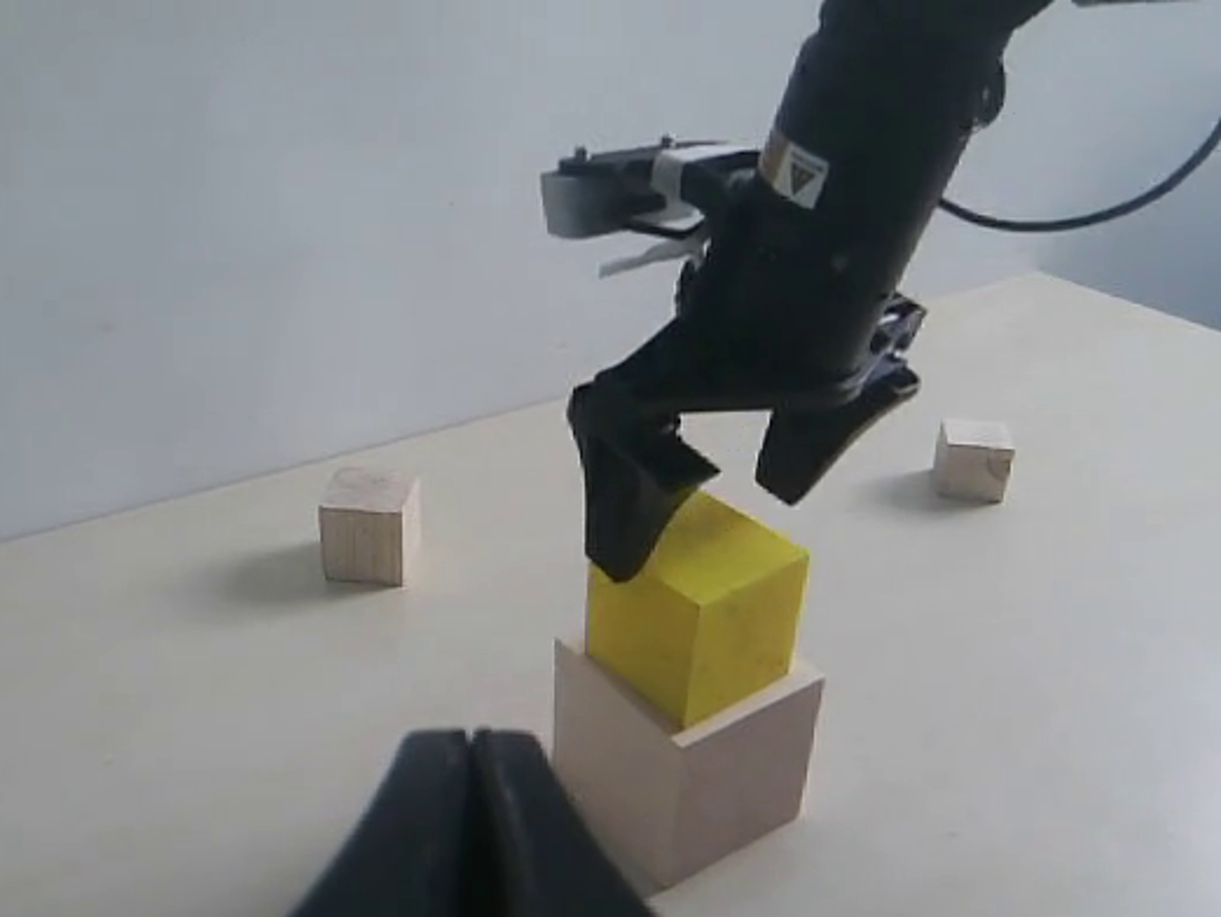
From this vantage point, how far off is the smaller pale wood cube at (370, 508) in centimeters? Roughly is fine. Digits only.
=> 65
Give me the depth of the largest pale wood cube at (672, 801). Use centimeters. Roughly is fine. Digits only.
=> 45
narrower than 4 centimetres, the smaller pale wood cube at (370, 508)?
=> no
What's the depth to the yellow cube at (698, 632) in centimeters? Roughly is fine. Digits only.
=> 42
